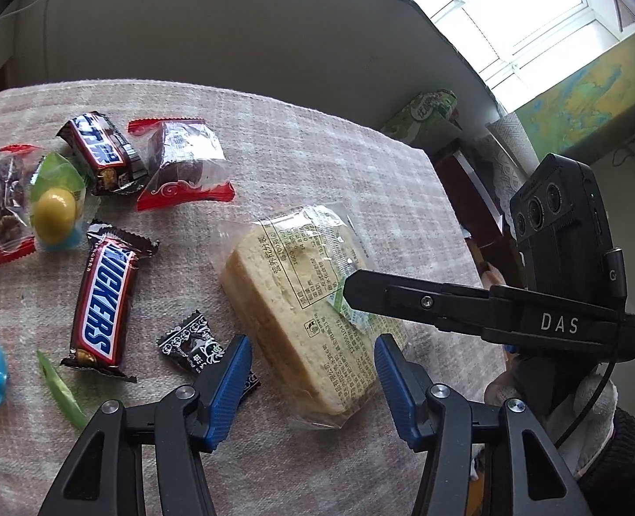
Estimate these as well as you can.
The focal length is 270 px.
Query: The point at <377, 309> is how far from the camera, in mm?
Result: around 118 millimeters
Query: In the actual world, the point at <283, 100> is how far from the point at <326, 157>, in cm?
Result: around 52.4 centimeters
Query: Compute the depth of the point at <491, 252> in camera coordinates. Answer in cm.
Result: around 102.8 centimeters
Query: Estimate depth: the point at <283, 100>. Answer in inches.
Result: around 24.9 inches
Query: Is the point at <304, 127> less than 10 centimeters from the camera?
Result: no
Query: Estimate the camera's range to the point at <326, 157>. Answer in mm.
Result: around 237 millimeters
